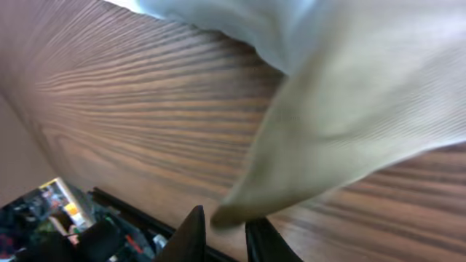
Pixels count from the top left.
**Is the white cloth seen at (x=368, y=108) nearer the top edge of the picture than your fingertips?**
Yes.

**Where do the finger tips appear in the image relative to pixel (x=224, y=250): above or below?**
Above.

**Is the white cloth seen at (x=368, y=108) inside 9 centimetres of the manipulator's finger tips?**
Yes.

